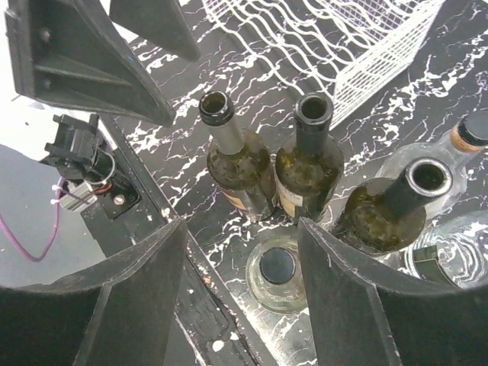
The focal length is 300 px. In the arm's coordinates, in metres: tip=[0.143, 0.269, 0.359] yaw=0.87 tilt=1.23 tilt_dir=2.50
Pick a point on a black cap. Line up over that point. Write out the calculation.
Black cap: at (277, 263)
Where the gripper would land: (262, 252)
Gap right in the picture ~ 0.011 m
Gap up in the picture ~ -0.009 m
Picture right, in the arm's axes = (cos(yaw), sin(yaw)) = (cos(0.87), sin(0.87)) = (0.645, 0.764)
Picture up, in the arm's axes = (-sin(yaw), cos(yaw)) = (-0.764, 0.645)
Move = gap right * picture right + gap up * picture up = 0.011 * (0.645, 0.764) + (-0.009) * (-0.764, 0.645) = (0.014, 0.003) m
New position = tip + move = (0.143, 0.269) + (0.014, 0.003) = (0.157, 0.272) m
Distance to move = sqrt(0.014**2 + 0.003**2) = 0.014 m
Lined up before moving (within 0.02 m)? 0.014 < 0.02, so yes
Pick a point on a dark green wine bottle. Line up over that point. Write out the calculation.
Dark green wine bottle: at (382, 219)
Where the gripper would land: (262, 252)
Gap right in the picture ~ 0.104 m
Gap up in the picture ~ 0.032 m
Picture right, in the arm's axes = (cos(yaw), sin(yaw)) = (cos(0.87), sin(0.87)) = (0.645, 0.764)
Picture up, in the arm's axes = (-sin(yaw), cos(yaw)) = (-0.764, 0.645)
Move = gap right * picture right + gap up * picture up = 0.104 * (0.645, 0.764) + 0.032 * (-0.764, 0.645) = (0.043, 0.100) m
New position = tip + move = (0.143, 0.269) + (0.043, 0.100) = (0.186, 0.369) m
Distance to move = sqrt(0.043**2 + 0.100**2) = 0.109 m
Lined up before moving (within 0.02 m)? 0.109 >= 0.02, so no
